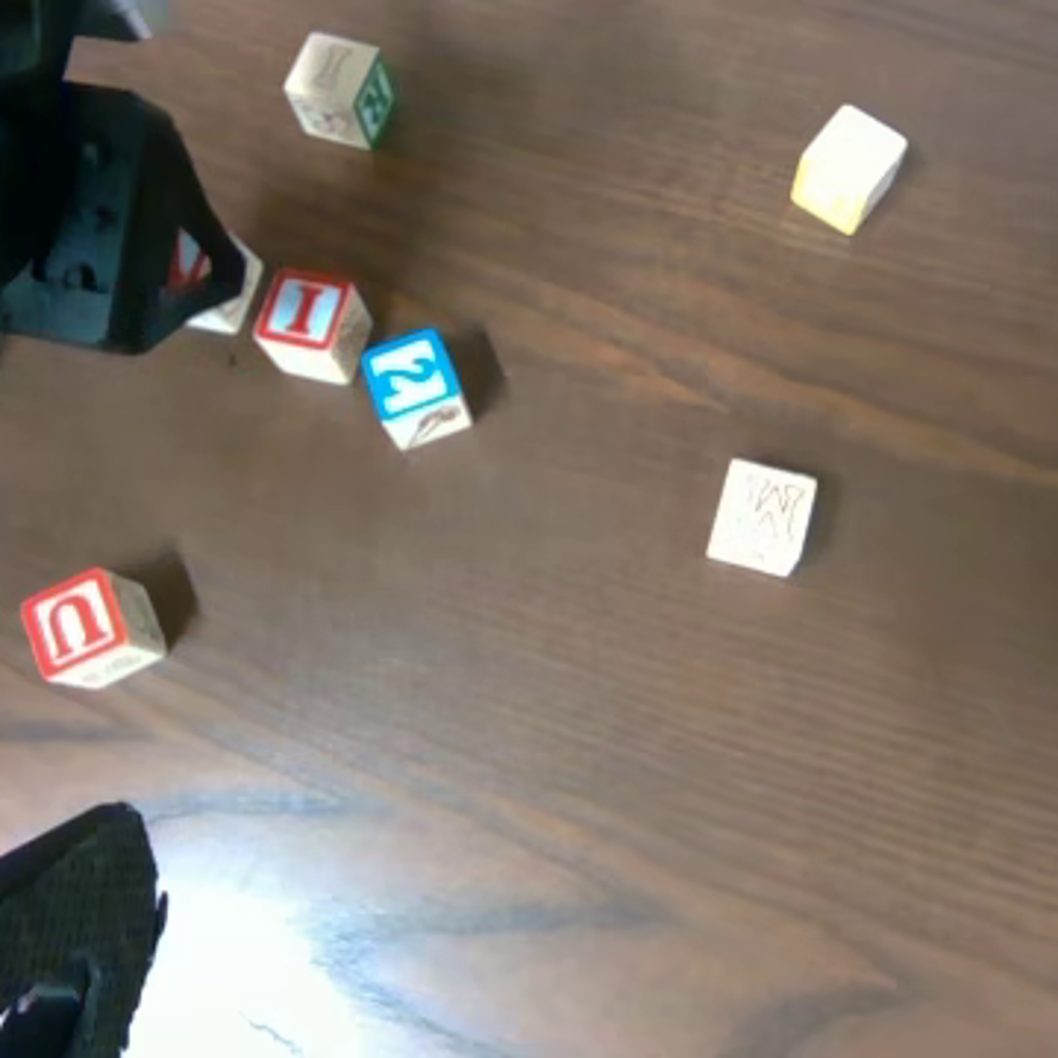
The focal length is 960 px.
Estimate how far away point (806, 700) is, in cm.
33.6
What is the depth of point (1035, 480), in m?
0.355
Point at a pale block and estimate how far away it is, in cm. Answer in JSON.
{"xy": [762, 527], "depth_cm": 32.4}
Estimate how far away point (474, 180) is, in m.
0.398
